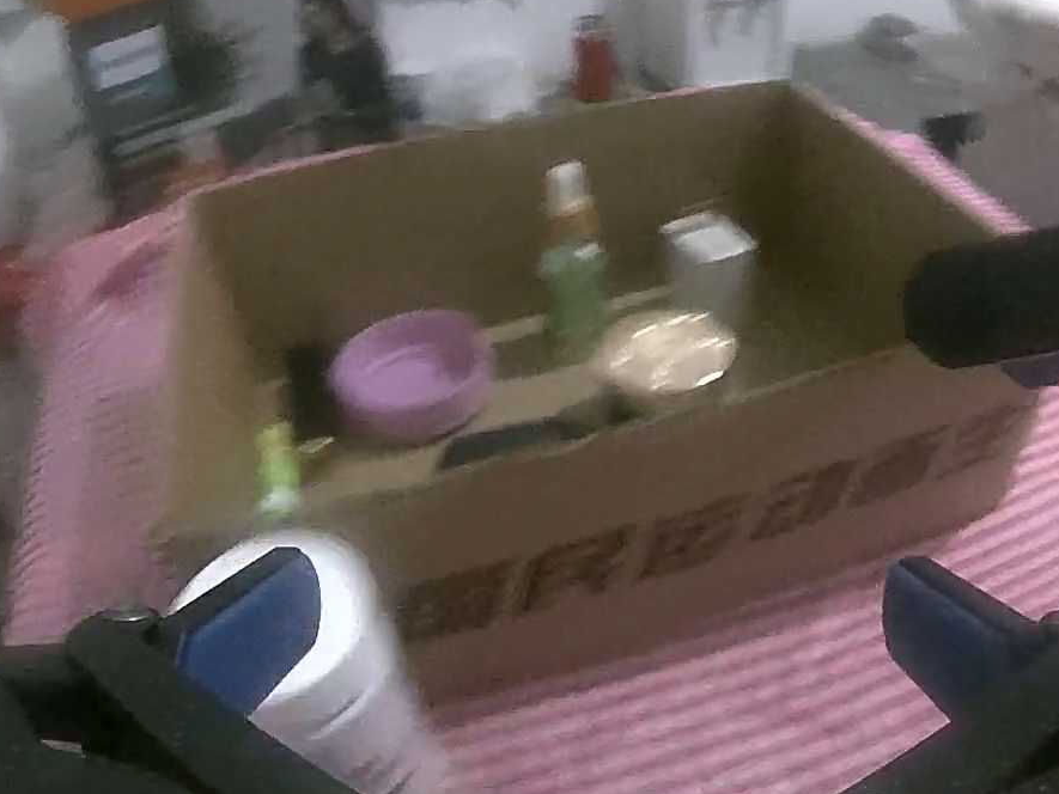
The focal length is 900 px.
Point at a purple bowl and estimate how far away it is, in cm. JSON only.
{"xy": [414, 378], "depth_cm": 41.0}
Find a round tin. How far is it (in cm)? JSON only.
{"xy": [671, 354], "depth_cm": 35.9}
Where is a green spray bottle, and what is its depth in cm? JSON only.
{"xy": [570, 270], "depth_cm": 39.9}
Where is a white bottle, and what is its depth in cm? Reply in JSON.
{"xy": [336, 677], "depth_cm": 18.2}
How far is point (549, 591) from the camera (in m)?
0.26
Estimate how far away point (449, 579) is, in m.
0.24
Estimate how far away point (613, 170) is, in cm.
42.4
